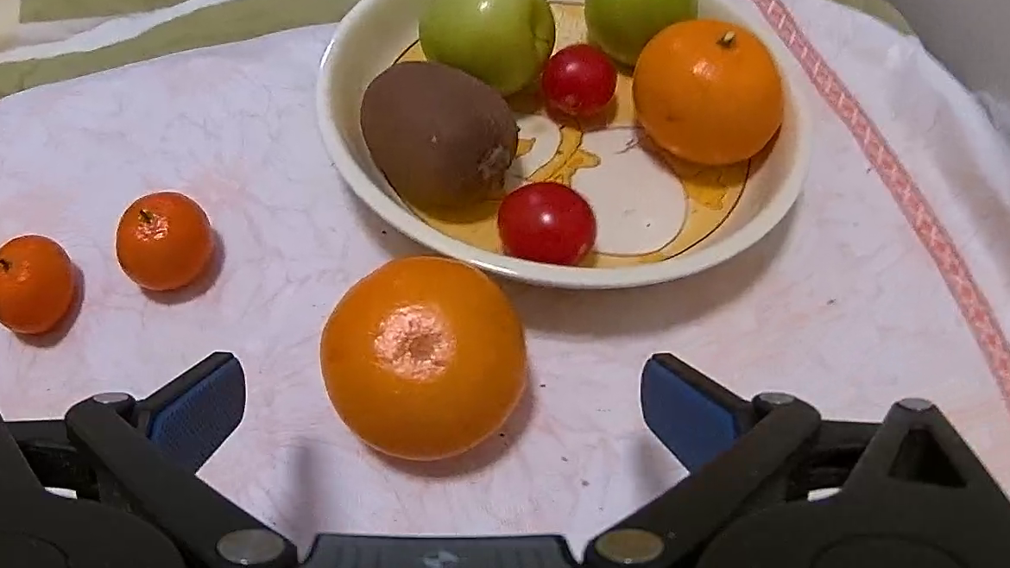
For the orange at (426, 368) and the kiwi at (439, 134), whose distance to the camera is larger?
the kiwi
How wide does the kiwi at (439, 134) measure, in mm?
about 55mm
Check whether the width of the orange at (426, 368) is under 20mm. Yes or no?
no
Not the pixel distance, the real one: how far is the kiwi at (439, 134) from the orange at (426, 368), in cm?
about 8.5cm
